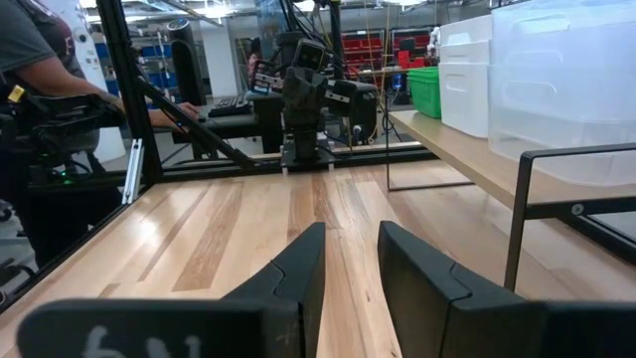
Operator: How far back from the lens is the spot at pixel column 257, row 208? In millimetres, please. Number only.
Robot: 576
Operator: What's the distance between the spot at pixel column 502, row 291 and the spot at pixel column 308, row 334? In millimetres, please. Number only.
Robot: 41
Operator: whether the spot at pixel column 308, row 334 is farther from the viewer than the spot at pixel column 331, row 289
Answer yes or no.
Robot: No.
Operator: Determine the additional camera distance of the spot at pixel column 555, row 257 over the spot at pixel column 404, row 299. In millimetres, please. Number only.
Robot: 300
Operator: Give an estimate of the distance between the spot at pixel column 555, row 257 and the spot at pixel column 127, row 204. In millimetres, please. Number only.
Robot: 715
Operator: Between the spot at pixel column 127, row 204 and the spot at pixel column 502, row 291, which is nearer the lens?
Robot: spot at pixel column 502, row 291
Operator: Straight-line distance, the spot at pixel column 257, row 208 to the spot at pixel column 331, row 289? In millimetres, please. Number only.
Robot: 262
